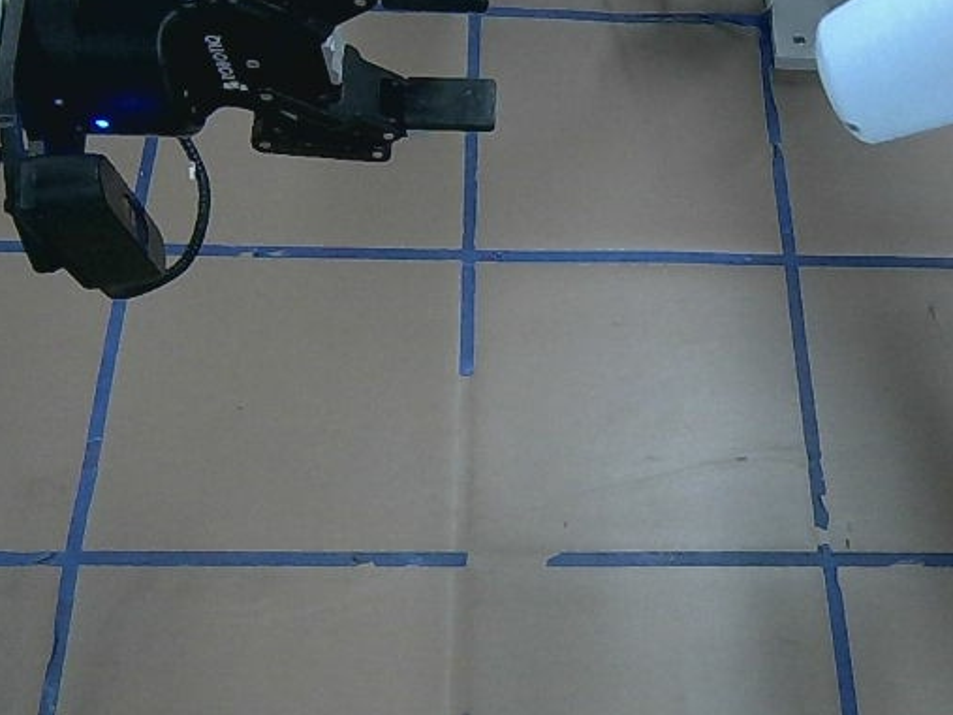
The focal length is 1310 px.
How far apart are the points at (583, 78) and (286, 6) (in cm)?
60.1
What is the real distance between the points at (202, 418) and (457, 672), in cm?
25.2
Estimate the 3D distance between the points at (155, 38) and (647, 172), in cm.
58.9
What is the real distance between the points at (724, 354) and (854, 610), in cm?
20.4
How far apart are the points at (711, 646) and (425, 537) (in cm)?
19.8
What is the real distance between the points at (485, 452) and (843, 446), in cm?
24.7
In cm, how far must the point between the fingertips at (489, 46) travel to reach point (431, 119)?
5.2
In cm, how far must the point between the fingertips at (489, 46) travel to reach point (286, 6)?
7.9
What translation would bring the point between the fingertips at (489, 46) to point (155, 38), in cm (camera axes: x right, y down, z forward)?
-11.8, 0.6, -3.8
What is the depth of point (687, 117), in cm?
104.1
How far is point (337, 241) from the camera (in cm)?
96.8
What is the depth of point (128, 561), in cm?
84.0
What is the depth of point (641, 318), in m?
0.950
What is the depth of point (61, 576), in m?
0.834
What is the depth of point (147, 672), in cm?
80.7
